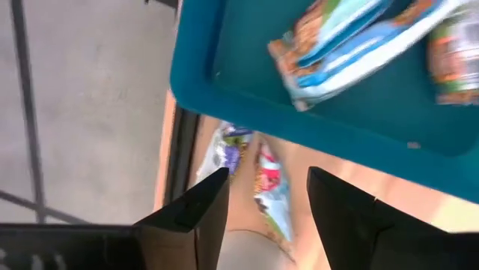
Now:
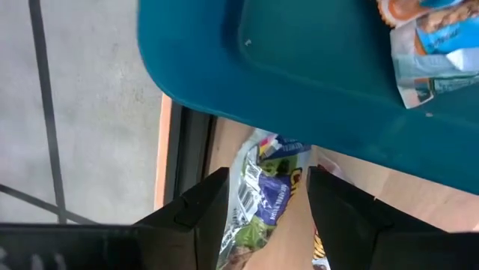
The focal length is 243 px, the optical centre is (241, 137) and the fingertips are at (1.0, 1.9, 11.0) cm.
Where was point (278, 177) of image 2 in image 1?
[234, 146]
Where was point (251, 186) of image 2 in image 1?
[220, 154]
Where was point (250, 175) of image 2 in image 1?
[219, 147]
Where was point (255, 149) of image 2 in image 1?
[222, 132]
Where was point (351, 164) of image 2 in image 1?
[275, 142]
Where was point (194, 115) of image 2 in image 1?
[188, 119]
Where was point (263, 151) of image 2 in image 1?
[225, 133]
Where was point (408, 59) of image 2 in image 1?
[293, 88]
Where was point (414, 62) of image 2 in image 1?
[296, 90]
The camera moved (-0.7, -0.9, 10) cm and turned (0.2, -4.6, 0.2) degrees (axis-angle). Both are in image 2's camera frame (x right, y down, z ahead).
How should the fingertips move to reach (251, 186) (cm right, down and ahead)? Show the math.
Match in image 1: (220, 154)
Lens distortion: small
Corrected for the turn = (220, 154) rotated by (-0.2, 4.6, -0.2) degrees = (240, 155)
Shift in y = 155 - 186 = -31 px
Pixels from centre = 155 - 137 = 18 px
Depth = (focal length · move down - pixels from centre · move ahead) / shift = (243 · (-0.9) - 18 · 10) / (-31) = (-218.7 - 180) / (-31) = -398.7 / (-31) = 12.9 cm
Right of the camera = (x - centre x) · depth / focal length = (251 - 241) · 12.9 / 243 = 0.5 cm
Down from the camera = (y - centre y) · depth / focal length = (186 - 137) · 12.9 / 243 = 2.6 cm
From the fingertips = (right, down, depth) - fingertips = (0.5, 2.6, 12.9) - (1.0, 1.9, 11.0) = (-0.5, 0.7, 1.9) cm
Would closing now pinch that exact spot? no
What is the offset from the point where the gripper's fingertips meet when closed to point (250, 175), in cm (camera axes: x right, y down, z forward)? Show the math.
Match in image 1: (219, 147)
Lens distortion: small
Corrected for the turn = (219, 147) rotated by (-0.2, 4.6, -0.2) degrees = (239, 148)
Shift in y = 148 - 175 = -27 px
Pixels from centre = 148 - 137 = 11 px
Depth = (focal length · move down - pixels from centre · move ahead) / shift = (243 · (-0.9) - 11 · 10) / (-27) = (-218.7 - 110) / (-27) = -328.7 / (-27) = 12.2 cm
Right of the camera = (x - centre x) · depth / focal length = (250 - 241) · 12.2 / 243 = 0.5 cm
Down from the camera = (y - centre y) · depth / focal length = (175 - 137) · 12.2 / 243 = 1.9 cm
From the fingertips = (right, down, depth) - fingertips = (0.5, 1.9, 12.2) - (1.0, 1.9, 11.0) = (-0.5, 0.0, 1.2) cm
Would closing now pinch that exact spot? maybe
